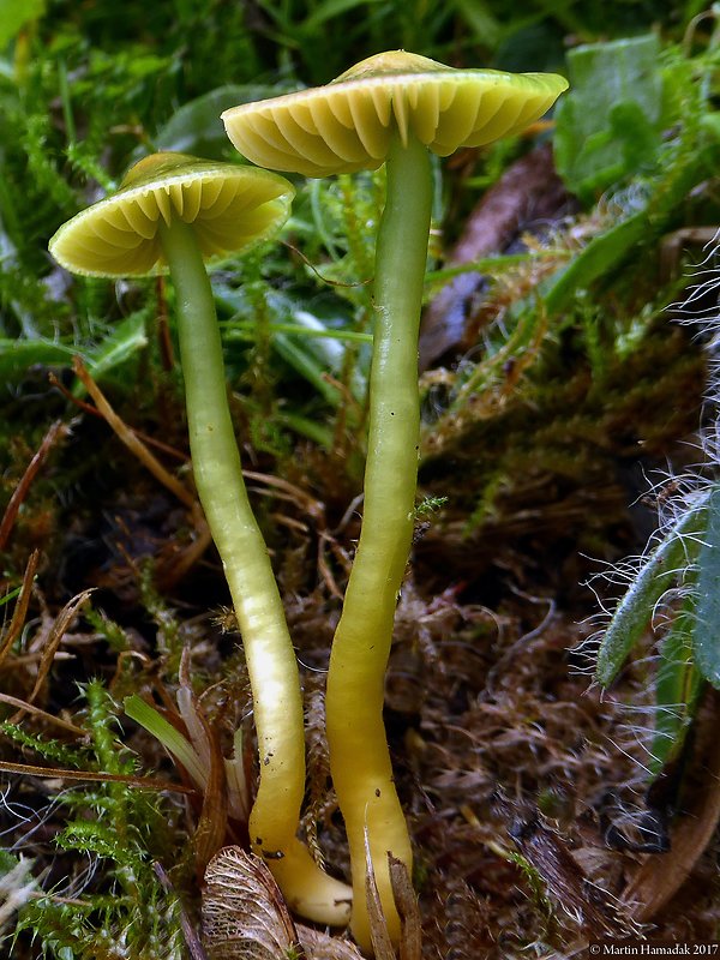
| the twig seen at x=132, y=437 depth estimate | 0.092 meters |
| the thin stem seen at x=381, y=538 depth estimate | 0.075 meters |
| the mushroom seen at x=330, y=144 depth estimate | 0.076 meters |
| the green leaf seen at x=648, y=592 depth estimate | 0.073 meters |
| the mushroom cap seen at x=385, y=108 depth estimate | 0.072 meters |
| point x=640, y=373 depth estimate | 0.100 meters |
